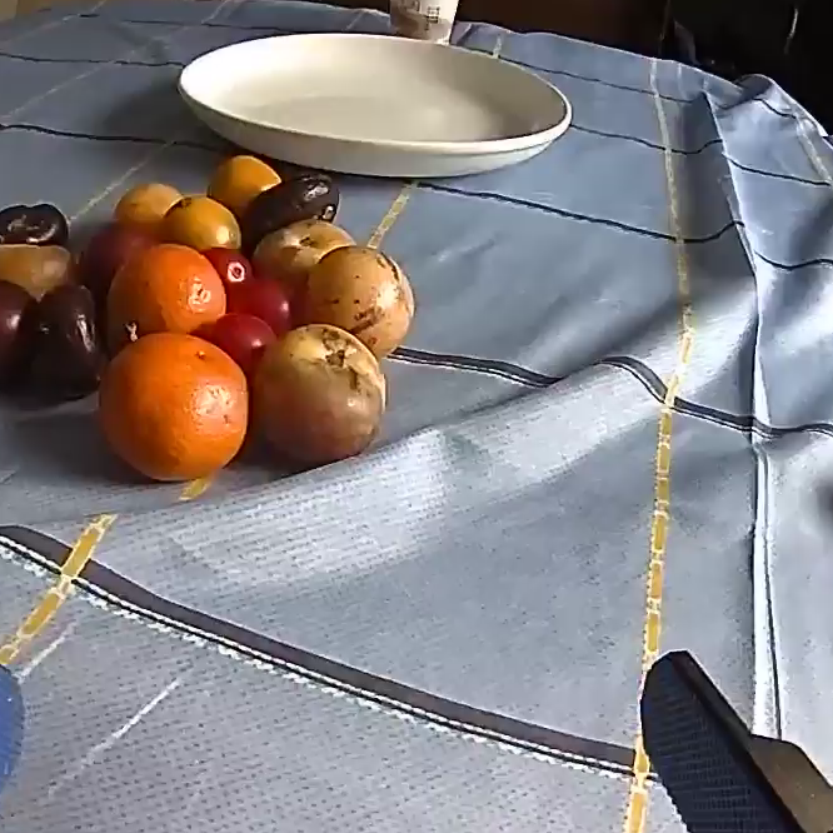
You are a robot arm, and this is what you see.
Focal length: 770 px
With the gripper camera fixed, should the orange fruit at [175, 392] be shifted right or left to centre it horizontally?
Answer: Right
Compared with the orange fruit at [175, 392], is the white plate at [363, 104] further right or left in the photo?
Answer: Right
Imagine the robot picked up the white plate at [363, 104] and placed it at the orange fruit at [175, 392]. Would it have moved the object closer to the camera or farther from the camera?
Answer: Closer
